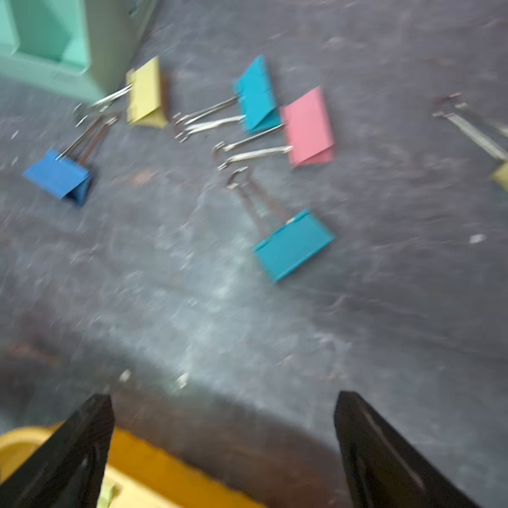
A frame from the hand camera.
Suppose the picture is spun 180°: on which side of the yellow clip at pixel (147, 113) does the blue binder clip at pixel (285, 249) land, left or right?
Left.
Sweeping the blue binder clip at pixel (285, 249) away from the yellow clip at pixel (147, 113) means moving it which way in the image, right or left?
Right.
